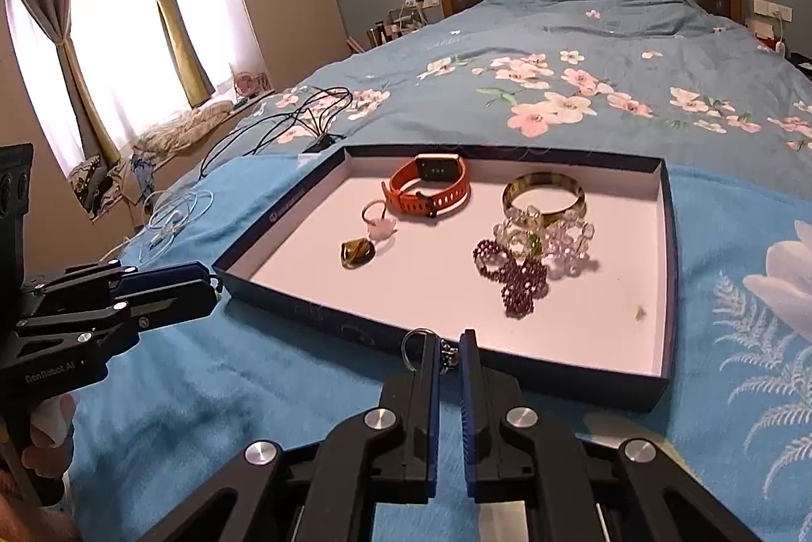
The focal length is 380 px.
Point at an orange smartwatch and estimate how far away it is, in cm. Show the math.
Pixel: (425, 167)
Edges: (389, 207), (465, 164)
Apparent size = √((465 - 389)² + (207 - 164)²) = 87 px
True size ≈ 7.2 cm
Depth = focal length × true size / apparent size = 380 × 7.2 / 87 = 31.4 cm
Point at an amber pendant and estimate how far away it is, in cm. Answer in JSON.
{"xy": [359, 251], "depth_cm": 26.7}
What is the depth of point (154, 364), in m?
0.223
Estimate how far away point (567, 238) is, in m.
0.235
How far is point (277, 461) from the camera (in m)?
0.063
